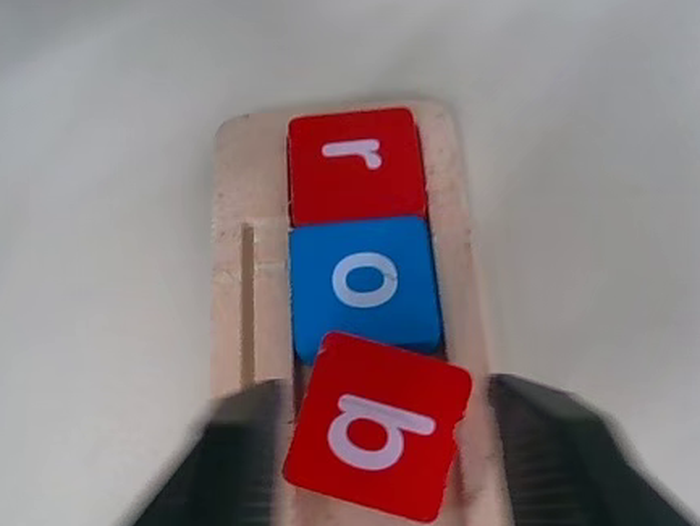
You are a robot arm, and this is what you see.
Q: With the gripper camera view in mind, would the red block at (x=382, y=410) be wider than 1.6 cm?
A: yes
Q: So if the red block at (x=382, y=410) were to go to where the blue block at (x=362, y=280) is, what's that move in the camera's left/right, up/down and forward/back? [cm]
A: left by 0.3 cm, up by 2.4 cm, forward by 2.0 cm
